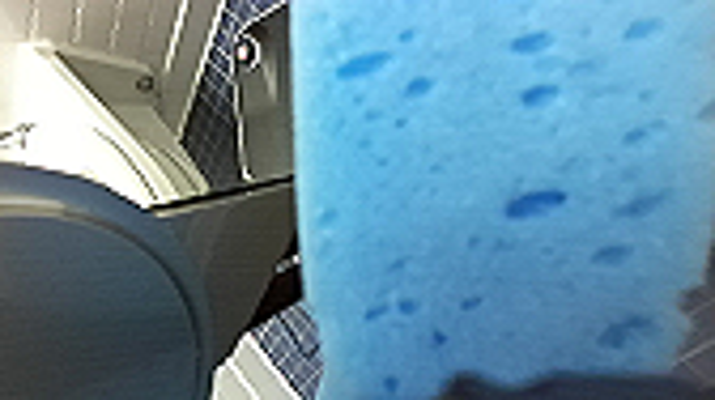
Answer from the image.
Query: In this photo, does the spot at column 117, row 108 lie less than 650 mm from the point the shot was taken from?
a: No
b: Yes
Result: a
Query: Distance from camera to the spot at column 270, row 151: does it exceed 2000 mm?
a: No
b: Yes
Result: a
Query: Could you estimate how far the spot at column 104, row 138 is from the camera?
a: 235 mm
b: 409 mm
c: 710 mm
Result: c
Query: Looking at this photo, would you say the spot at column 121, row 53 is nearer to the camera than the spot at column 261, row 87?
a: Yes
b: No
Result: b
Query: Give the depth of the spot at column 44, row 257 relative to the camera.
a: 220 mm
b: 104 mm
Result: b
